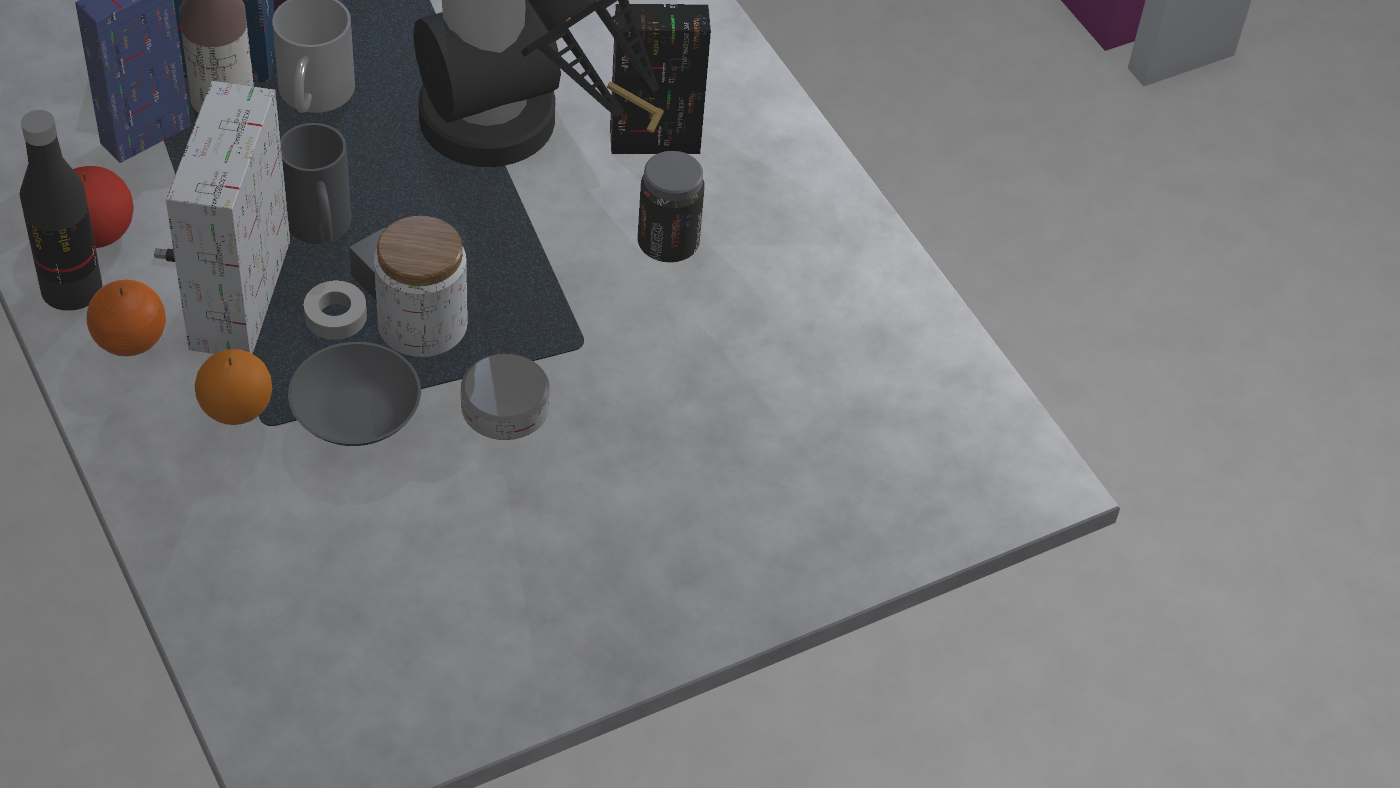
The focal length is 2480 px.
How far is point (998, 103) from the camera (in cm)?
401.1
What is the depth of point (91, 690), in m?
3.22
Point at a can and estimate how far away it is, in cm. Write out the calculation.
Location: (505, 396)
Edges: (461, 397), (549, 397)
Size in the image = 549 - 461 = 88 px
True size ~ 8.3 cm
Distance = focal length * true size / size in the image = 2480 * 8.3 / 88 = 233.9 cm
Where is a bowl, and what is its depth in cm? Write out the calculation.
Location: (354, 393)
Edges: (288, 394), (420, 394)
Size in the image = 420 - 288 = 132 px
True size ~ 12.5 cm
Distance = focal length * true size / size in the image = 2480 * 12.5 / 132 = 234.8 cm
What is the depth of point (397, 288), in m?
2.35
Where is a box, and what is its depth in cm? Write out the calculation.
Location: (675, 75)
Edges: (612, 76), (706, 81)
Size in the image = sqrt((706 - 612)**2 + (81 - 76)**2) = 94 px
True size ~ 9.7 cm
Distance = focal length * true size / size in the image = 2480 * 9.7 / 94 = 255.9 cm
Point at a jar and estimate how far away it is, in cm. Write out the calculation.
Location: (421, 286)
Edges: (420, 216), (420, 356)
Size in the image = 356 - 216 = 140 px
True size ~ 13.8 cm
Distance = focal length * true size / size in the image = 2480 * 13.8 / 140 = 244.5 cm
